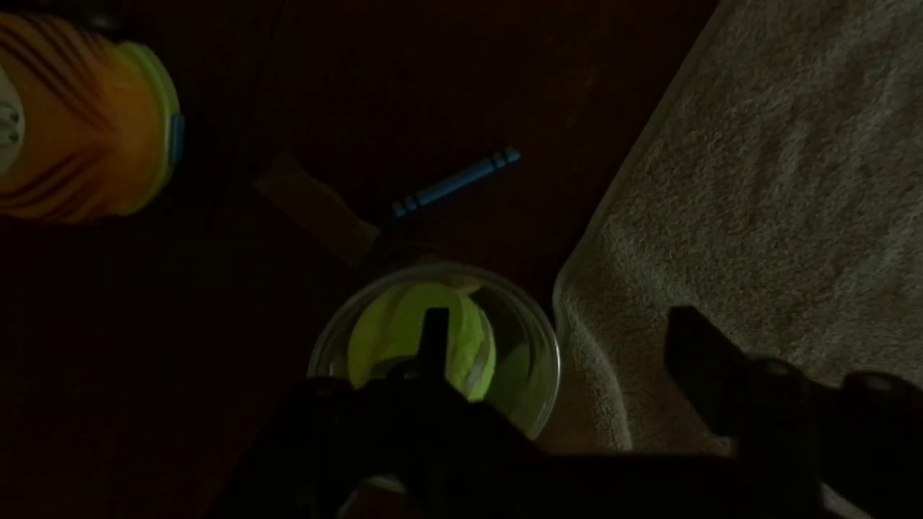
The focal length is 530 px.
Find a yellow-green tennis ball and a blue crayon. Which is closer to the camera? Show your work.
Yellow-green tennis ball: at (389, 325), depth ≈ 20.5 cm
Blue crayon: at (466, 177), depth ≈ 28.3 cm
Comparison: 20.5 < 28.3
Answer: yellow-green tennis ball
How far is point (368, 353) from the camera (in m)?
0.205
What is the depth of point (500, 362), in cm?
22.1
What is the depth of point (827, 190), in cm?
32.1
